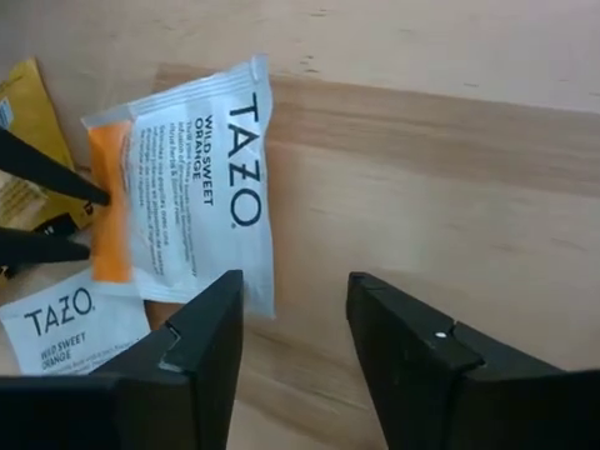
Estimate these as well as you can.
(1) Would the white sachet at pixel (x=194, y=175) be more than 22 centimeters from the camera in this shot?
Solution: No
(2) How much distance separates the camera from point (x=91, y=354) in cm?
Solution: 13.5
(3) which is deeper point (x=304, y=240) or point (x=431, y=326)
Solution: point (x=304, y=240)
(4) How far is point (x=408, y=371) from me, looking through this camera in cm?
Solution: 7.9
(5) I'd like the distance from the camera to point (x=336, y=284). Report lengths in cm.
Solution: 11.2
(6) Depth of point (x=286, y=251) from the viewer in cm?
Solution: 11.7
(7) what is distance of point (x=298, y=20) to the camera
Report lengths in cm.
Solution: 11.7
